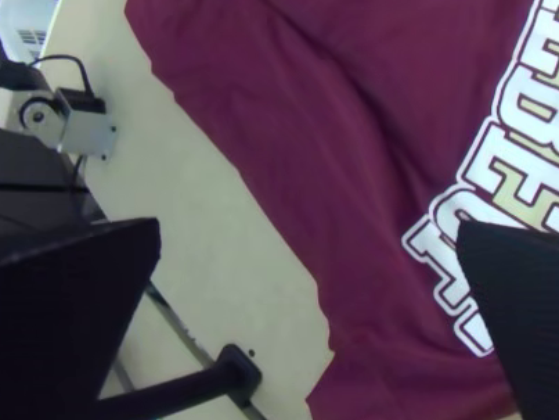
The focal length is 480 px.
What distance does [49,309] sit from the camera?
0.228 ft

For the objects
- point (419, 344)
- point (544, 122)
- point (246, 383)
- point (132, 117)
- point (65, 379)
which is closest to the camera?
point (65, 379)

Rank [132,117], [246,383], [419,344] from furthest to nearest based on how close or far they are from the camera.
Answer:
[132,117]
[246,383]
[419,344]

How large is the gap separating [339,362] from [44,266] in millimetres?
272

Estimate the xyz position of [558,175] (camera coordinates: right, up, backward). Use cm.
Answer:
(15.5, 1.3, -23.4)

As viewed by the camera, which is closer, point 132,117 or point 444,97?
point 444,97

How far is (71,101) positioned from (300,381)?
1.303 feet

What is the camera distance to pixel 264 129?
0.371 meters

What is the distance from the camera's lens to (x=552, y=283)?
7.0 cm

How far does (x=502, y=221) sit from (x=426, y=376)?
0.102 meters

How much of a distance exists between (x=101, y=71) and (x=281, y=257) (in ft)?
1.181

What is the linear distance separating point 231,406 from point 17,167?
151.8 centimetres

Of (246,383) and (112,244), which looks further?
(246,383)

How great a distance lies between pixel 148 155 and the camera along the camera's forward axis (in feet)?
1.604

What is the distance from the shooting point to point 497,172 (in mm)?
259

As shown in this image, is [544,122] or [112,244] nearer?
[112,244]

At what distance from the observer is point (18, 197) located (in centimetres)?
152.2

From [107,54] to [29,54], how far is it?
1.419ft

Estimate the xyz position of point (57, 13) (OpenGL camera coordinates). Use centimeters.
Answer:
(-37.6, 30.5, -67.7)

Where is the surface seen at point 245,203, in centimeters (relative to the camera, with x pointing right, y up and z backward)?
(-2.8, 0.5, -39.7)

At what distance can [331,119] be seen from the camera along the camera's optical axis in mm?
329

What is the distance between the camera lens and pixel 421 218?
0.280 metres

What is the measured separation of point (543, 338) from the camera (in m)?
0.074
